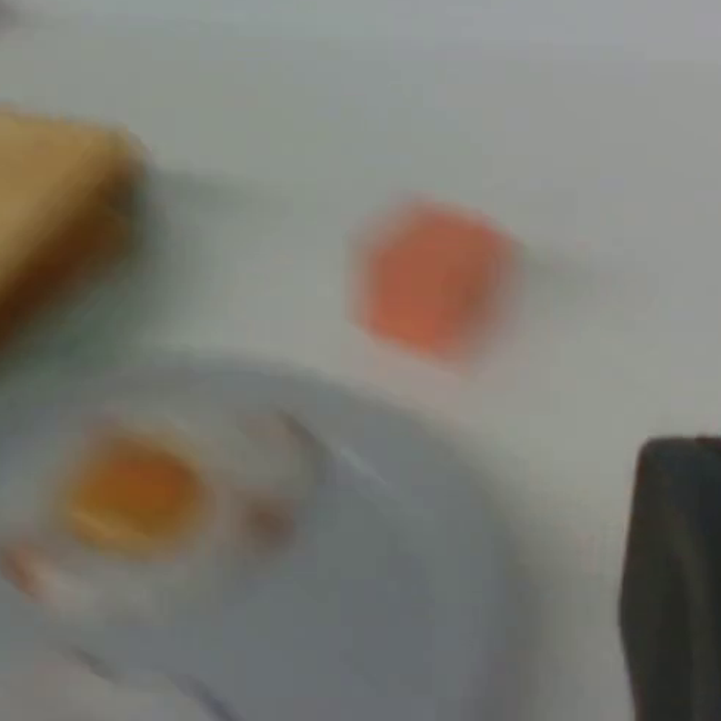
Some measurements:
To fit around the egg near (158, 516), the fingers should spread eight centimetres.
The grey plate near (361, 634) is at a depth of thirty-three centimetres.
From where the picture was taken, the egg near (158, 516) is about thirty-five centimetres away.
